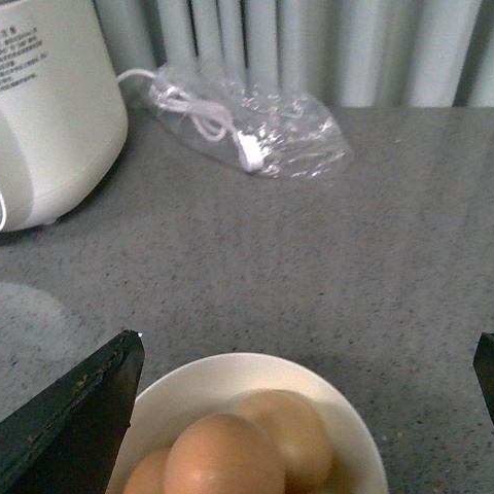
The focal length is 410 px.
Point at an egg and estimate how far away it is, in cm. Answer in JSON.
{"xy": [222, 455], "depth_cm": 13.1}
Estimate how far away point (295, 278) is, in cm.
30.1
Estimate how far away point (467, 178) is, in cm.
39.2
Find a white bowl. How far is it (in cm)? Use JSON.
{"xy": [204, 386], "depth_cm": 19.7}
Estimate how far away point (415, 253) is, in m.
0.32
